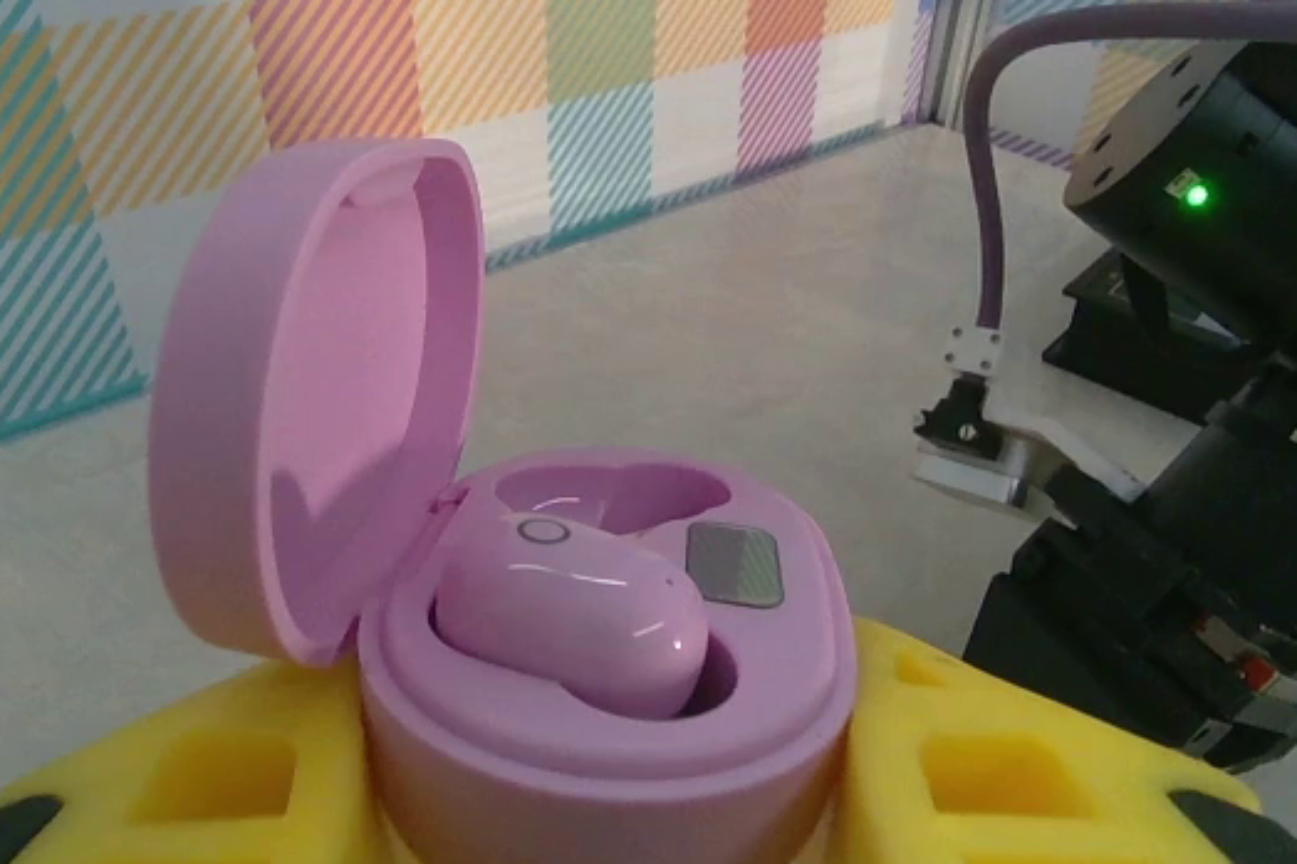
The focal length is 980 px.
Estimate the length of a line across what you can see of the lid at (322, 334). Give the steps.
Actual span ≈ 3.7 cm
Endpoints: (266, 655), (356, 141)
Span in pixels = √((356 - 266)² + (655 - 141)²) = 522 px
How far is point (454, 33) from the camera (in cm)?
53.2
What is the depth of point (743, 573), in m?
0.085
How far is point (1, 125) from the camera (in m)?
0.408
